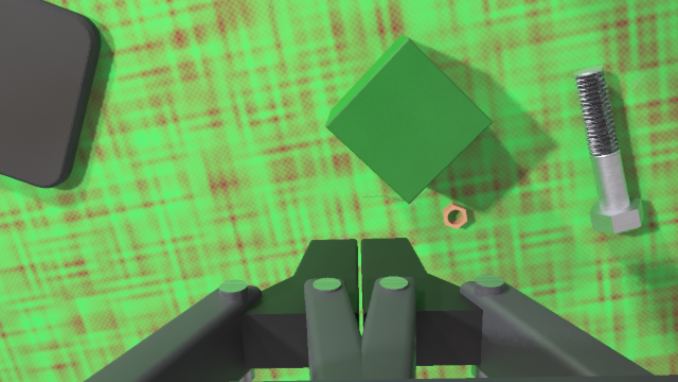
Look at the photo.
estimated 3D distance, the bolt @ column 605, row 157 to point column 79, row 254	23.5 cm.
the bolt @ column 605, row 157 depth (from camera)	23.9 cm.
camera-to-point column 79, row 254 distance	27.6 cm.
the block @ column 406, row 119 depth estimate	21.0 cm.
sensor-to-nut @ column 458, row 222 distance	26.1 cm.
